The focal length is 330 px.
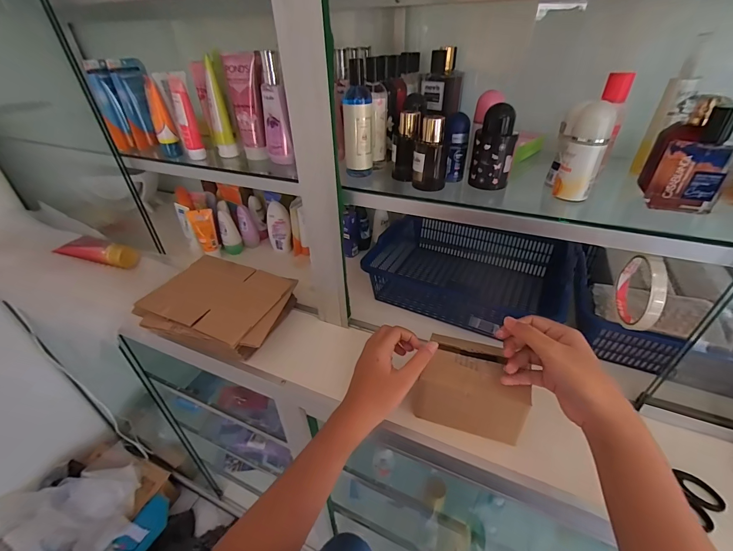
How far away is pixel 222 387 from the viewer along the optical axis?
101.8cm

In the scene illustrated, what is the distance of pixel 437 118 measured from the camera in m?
0.411

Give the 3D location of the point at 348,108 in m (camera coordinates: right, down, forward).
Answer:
(-0.025, -0.227, 0.449)

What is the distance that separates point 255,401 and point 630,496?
2.957 feet

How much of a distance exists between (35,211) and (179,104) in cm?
62.8

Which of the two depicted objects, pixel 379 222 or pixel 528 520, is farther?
pixel 528 520

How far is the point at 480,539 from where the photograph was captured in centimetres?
113.6

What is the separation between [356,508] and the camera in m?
1.100

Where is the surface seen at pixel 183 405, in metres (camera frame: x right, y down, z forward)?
(-0.544, 0.387, 0.979)

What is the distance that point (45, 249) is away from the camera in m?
0.739

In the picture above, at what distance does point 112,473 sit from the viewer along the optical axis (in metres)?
1.121

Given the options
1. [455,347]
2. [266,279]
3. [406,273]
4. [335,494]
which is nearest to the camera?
[455,347]

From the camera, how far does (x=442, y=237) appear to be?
781 millimetres

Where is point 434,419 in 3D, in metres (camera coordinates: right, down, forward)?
(0.088, 0.185, 0.424)

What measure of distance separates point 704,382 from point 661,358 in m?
0.108

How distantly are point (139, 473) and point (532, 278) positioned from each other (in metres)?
1.418

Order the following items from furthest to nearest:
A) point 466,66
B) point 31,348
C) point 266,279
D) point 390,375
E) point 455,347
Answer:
1. point 31,348
2. point 466,66
3. point 266,279
4. point 455,347
5. point 390,375

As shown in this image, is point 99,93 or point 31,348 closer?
point 99,93

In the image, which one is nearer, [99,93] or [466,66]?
[99,93]

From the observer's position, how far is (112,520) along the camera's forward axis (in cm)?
108.6

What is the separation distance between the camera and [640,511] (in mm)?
267

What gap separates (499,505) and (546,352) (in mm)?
1162

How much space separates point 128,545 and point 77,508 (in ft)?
0.669
